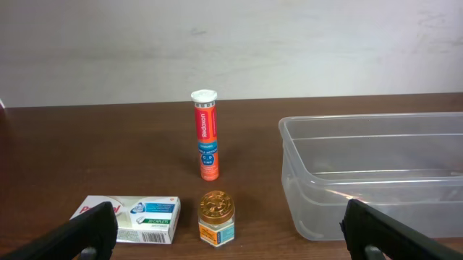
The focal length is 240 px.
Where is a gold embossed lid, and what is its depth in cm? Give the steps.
Location: (215, 210)
Edges: (199, 207), (234, 207)
Size in the image = 234 - 199 = 35 px
True size ≈ 3.7 cm
Depth = focal length * true size / size in the image = 240 * 3.7 / 35 = 25.4 cm
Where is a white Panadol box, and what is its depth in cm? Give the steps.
Location: (147, 214)
Edges: (124, 241), (126, 196)
Size in the image = sqrt((126 - 124)^2 + (241 - 196)^2) = 45 px
True size ≈ 5.2 cm
Depth = focal length * true size / size in the image = 240 * 5.2 / 45 = 27.7 cm
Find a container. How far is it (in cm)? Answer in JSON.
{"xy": [378, 159], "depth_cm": 35.4}
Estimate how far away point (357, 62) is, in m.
0.597
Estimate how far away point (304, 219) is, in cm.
25.5
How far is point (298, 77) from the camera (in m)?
0.608
